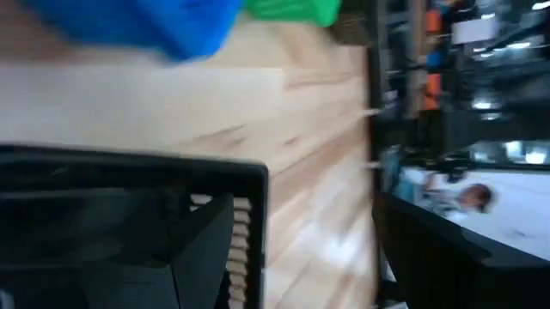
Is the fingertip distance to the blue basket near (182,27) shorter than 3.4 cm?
No
